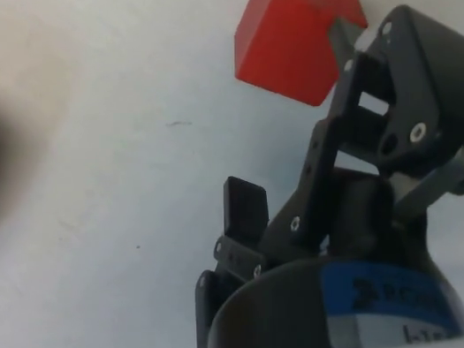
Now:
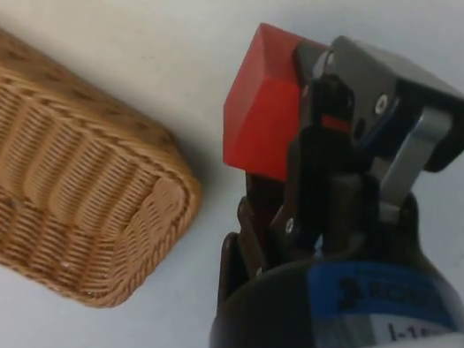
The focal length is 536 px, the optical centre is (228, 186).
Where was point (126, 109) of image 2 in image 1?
out of view
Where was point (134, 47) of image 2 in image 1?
out of view
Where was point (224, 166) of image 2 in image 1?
[27, 130]
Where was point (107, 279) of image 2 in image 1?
out of view
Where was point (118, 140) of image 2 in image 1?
out of view
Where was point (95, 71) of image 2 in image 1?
out of view
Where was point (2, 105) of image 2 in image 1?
out of view
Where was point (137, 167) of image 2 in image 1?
out of view
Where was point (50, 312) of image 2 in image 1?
out of view
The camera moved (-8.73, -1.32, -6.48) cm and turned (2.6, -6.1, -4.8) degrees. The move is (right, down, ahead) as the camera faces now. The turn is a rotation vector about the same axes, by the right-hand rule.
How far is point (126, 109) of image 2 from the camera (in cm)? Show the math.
In image 1: out of view, so can't triangulate
Depth by eye ≈ 40.1 cm
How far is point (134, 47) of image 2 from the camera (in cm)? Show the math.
In image 1: out of view, so can't triangulate
Depth by eye ≈ 37.7 cm
